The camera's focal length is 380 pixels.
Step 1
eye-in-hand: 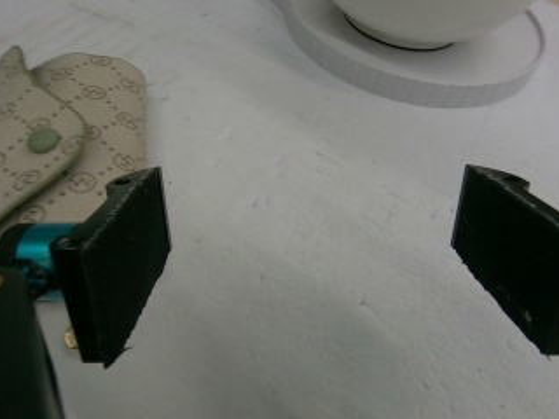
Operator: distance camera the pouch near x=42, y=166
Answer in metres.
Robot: 0.123 m
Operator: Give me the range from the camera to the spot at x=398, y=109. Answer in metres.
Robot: 0.206 m
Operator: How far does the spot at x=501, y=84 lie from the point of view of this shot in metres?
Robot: 0.210 m
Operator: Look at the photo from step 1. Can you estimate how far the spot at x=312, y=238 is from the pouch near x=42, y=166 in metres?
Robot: 0.098 m
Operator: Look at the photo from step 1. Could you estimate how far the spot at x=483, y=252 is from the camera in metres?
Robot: 0.095 m
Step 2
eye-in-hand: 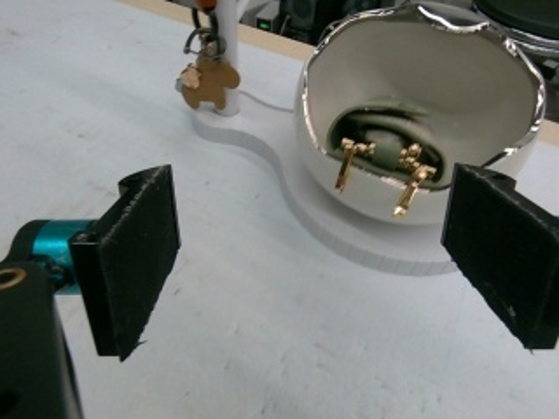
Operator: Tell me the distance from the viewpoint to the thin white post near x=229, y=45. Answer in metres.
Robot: 0.267 m
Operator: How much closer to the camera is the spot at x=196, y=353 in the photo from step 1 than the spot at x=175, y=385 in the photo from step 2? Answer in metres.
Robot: 0.061 m
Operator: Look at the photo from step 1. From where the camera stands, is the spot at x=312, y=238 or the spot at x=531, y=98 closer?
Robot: the spot at x=312, y=238
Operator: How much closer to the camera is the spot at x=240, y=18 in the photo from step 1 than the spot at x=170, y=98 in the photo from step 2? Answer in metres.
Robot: 0.097 m
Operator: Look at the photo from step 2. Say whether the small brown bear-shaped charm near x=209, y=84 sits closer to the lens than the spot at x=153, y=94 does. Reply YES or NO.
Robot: YES
